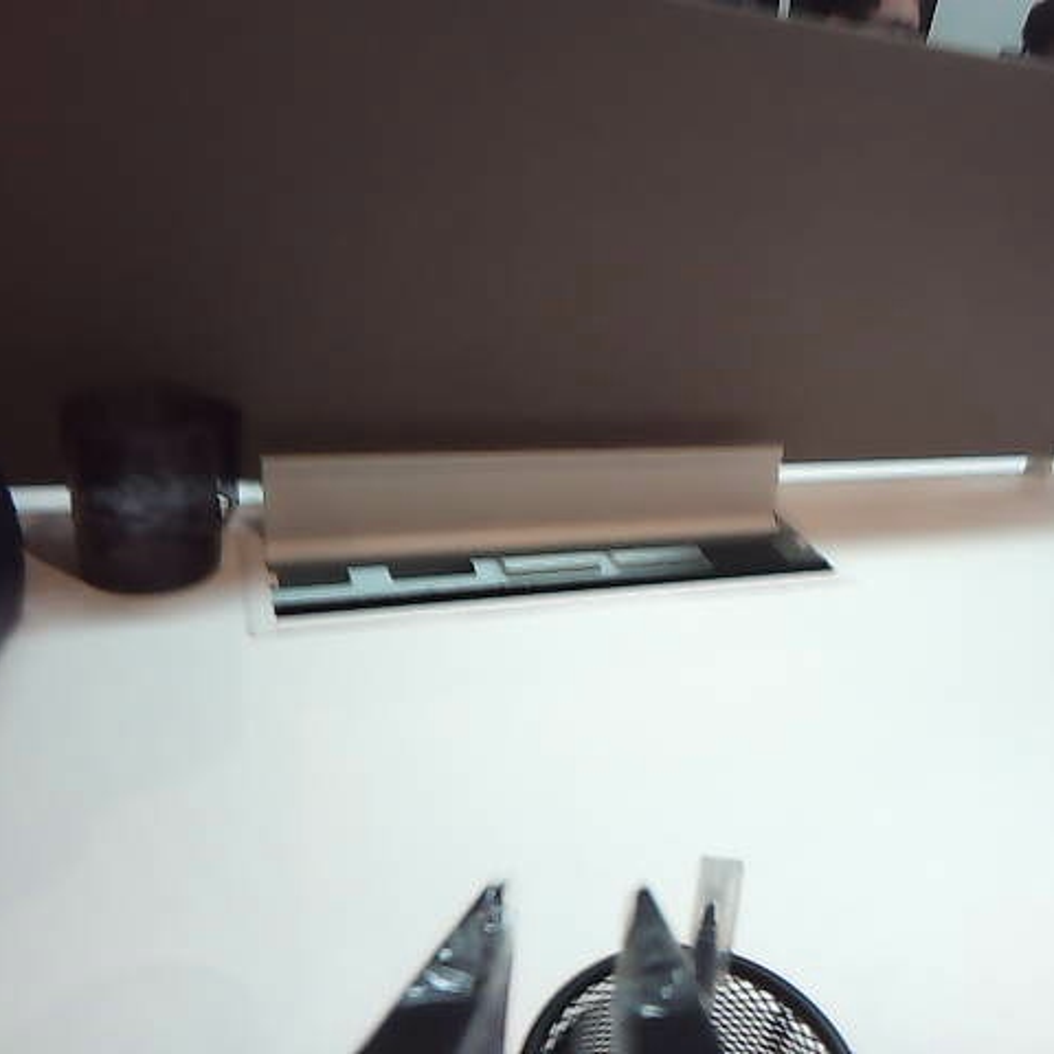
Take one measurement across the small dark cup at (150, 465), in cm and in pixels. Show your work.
True size ≈ 11.7 cm
Edges: (150, 385), (150, 593)
Size in the image = 593 − 385 = 208 px
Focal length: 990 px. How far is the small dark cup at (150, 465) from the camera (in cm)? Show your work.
Distance = focal length × true size / size in the image = 990 × 11.7 / 208 = 55.7 cm
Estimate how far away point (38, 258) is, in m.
0.532
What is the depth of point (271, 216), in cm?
56.7
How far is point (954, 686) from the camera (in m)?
0.608
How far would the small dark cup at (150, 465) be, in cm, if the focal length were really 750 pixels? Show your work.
Distance = focal length × true size / size in the image = 750 × 11.7 / 208 = 42.2 cm
